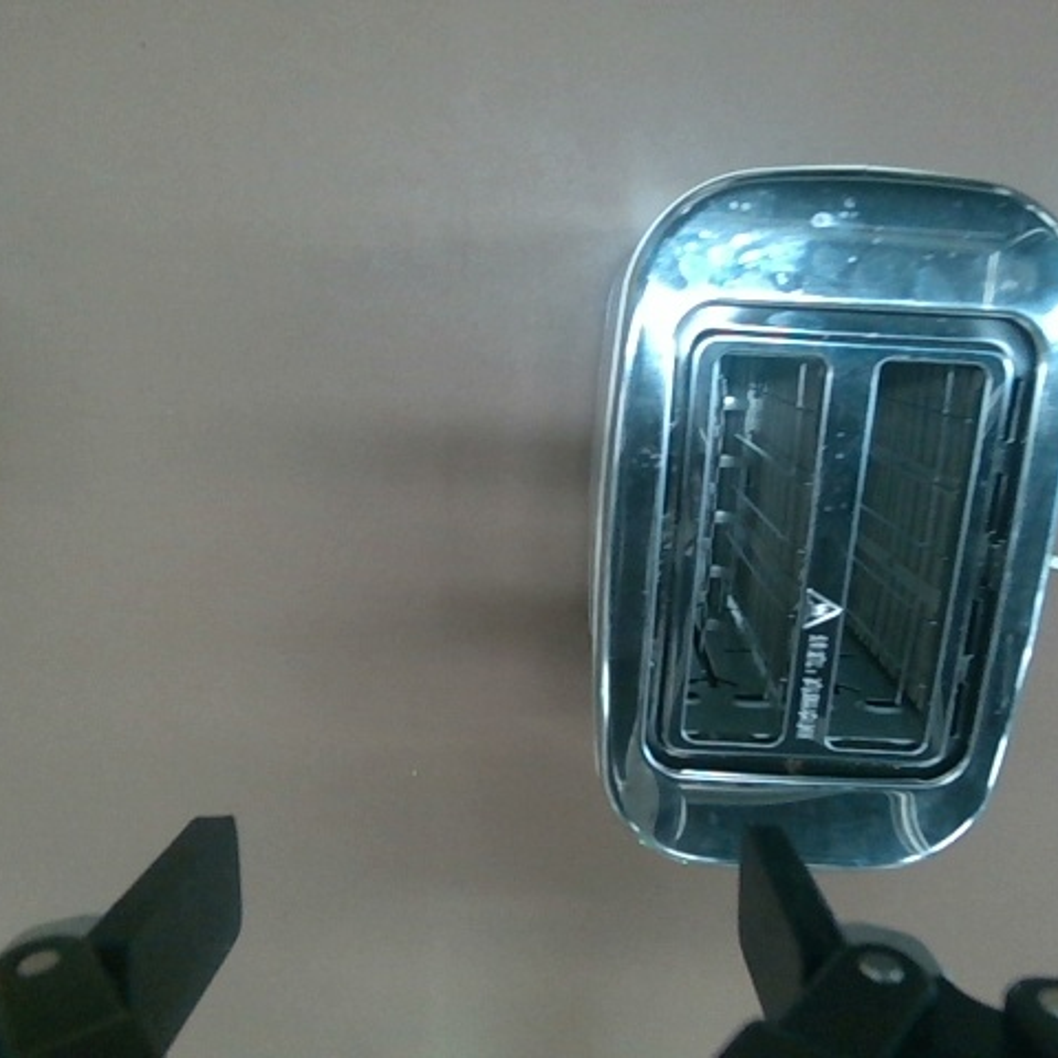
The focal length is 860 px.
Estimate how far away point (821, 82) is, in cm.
41.9
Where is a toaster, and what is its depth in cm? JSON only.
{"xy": [836, 508], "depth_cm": 28.8}
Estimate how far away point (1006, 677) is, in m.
0.302
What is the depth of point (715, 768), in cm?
31.2
